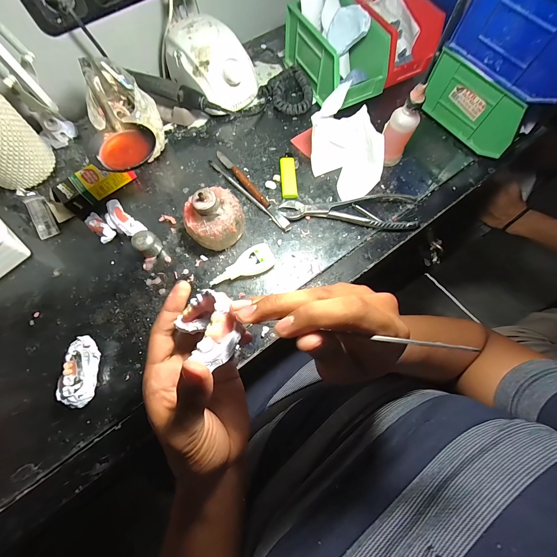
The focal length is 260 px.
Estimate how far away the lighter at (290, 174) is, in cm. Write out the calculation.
Opposite edges: (286, 153), (290, 199)
Physical size across the view: about 6.9 cm
Apparent size = sqrt((290 - 286)^2 + (199 - 153)^2) = 46 px
Distance = focal length * physical size / apparent size = 260 * 6.9 / 46 = 39.0 cm
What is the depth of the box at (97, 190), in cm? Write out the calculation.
Opposite edges: (70, 218), (131, 171)
Physical size across the view: about 11.2 cm
Apparent size = sqrt((131 - 70)^2 + (218 - 171)^2) = 77 px
Distance = focal length * physical size / apparent size = 260 * 11.2 / 77 = 37.8 cm
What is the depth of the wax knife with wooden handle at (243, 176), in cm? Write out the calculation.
Opposite edges: (217, 151), (268, 208)
Physical size across the view: about 11.6 cm
Apparent size = sqrt((268 - 217)^2 + (208 - 151)^2) = 76 px
Distance = focal length * physical size / apparent size = 260 * 11.6 / 76 = 39.7 cm
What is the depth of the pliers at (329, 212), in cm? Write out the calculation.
Opposite edges: (281, 203), (416, 203)
Physical size across the view: about 19.6 cm
Apparent size = 416 - 281 = 135 px
Distance = focal length * physical size / apparent size = 260 * 19.6 / 135 = 37.7 cm
